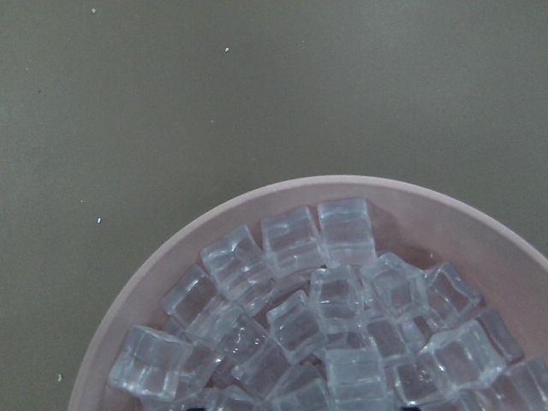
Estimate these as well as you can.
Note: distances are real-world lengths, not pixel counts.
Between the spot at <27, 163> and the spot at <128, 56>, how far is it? 11 cm
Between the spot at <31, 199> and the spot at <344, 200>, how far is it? 22 cm
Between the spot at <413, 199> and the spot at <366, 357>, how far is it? 7 cm
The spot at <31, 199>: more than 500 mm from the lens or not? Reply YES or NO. NO
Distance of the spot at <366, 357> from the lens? 18 cm
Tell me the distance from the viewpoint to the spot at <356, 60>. 29 cm
